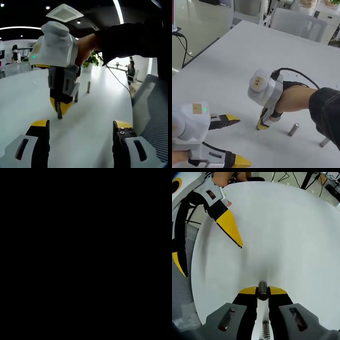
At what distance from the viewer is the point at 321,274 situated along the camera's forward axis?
12.8 centimetres

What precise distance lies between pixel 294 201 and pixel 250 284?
26.3cm

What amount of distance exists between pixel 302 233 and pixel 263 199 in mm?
144

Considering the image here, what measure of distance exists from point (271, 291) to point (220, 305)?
0.448ft

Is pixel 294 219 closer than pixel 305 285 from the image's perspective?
No

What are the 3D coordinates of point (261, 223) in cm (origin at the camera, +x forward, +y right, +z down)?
(15.6, 1.2, -7.3)

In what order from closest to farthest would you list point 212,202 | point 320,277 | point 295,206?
point 212,202, point 320,277, point 295,206

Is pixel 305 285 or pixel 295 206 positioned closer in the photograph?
pixel 305 285

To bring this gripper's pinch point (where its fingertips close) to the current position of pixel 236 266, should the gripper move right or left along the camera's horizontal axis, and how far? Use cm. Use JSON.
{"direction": "left", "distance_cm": 5.1}

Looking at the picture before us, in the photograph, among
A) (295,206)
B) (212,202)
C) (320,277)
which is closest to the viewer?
(212,202)

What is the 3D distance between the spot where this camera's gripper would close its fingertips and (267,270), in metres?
0.04

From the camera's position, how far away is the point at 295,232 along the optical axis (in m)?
0.15

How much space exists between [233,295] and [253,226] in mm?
157

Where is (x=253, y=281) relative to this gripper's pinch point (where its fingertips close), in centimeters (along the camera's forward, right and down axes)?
(1.3, -1.6, -1.0)

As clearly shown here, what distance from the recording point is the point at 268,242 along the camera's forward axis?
149 millimetres

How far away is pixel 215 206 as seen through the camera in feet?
0.21

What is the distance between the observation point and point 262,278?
0.14 meters

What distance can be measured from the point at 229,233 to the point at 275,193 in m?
0.22

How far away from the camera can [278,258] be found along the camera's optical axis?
14.2cm

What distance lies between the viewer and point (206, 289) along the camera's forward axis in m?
0.14

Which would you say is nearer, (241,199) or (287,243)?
(287,243)

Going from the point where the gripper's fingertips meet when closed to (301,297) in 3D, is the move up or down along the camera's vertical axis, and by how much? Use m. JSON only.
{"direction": "down", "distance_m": 0.034}

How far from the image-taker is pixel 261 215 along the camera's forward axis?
0.526ft

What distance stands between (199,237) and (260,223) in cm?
17.9

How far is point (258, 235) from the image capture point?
0.500 ft

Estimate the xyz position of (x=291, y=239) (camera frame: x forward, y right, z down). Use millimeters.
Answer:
(146, 76, -36)

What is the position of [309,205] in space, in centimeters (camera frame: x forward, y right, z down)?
(16.0, 18.2, -17.7)
